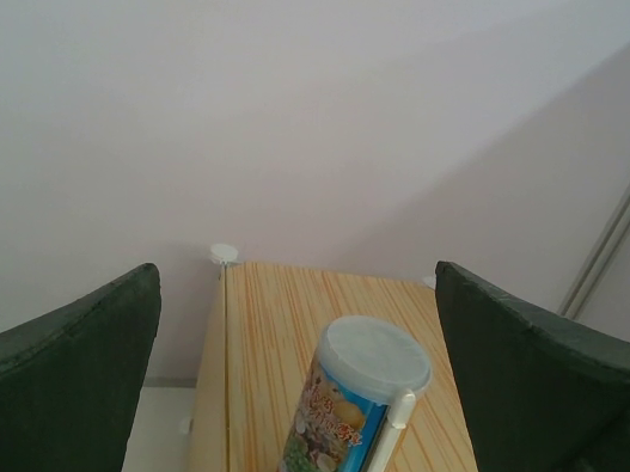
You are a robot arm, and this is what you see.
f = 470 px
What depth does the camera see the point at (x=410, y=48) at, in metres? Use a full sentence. The z-distance from the camera to the point at (x=410, y=48) is 0.641 m.
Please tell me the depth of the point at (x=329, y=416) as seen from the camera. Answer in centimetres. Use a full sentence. The range from the camera to the point at (x=329, y=416) is 25.2 cm.
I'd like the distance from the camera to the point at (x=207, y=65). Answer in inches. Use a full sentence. In this image, the depth of the point at (x=207, y=65) is roughly 23.0 in.
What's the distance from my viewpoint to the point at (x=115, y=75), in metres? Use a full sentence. Measured from the camera, the point at (x=115, y=75) is 0.566 m away.
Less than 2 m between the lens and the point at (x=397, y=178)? yep
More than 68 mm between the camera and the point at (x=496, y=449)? yep
